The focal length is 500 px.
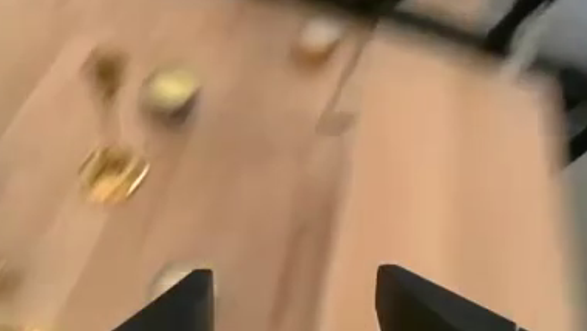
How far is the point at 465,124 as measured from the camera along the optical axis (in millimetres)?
484

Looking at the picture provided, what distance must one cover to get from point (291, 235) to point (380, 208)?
15.8cm

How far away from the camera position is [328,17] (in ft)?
2.509

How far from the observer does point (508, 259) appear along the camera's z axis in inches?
15.93

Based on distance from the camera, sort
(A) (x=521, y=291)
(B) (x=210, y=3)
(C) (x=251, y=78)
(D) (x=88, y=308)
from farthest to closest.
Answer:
(B) (x=210, y=3) → (C) (x=251, y=78) → (D) (x=88, y=308) → (A) (x=521, y=291)

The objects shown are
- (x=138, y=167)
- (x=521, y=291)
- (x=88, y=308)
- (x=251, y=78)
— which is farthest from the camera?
(x=251, y=78)

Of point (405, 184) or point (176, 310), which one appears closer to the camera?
point (176, 310)

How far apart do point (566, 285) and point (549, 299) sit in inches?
0.92

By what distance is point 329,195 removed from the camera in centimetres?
57.9

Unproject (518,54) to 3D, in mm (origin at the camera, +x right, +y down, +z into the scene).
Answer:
(310, -152, 736)

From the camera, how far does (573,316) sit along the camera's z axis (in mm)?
388

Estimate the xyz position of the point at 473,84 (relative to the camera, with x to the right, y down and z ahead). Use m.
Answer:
(0.177, -0.080, 0.520)

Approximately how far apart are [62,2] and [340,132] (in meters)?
0.399

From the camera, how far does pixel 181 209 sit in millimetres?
515

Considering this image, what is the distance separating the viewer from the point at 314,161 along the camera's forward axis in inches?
23.67

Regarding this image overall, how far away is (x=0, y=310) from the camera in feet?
1.341

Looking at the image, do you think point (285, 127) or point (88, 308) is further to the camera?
point (285, 127)

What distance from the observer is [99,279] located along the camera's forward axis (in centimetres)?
45.0

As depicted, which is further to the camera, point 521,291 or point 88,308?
point 88,308

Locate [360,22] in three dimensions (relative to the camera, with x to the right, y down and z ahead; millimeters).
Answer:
(98, -214, 780)

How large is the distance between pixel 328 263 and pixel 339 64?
1.351 feet

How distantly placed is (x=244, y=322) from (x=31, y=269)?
0.673ft

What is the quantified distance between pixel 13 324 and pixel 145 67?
0.339 meters
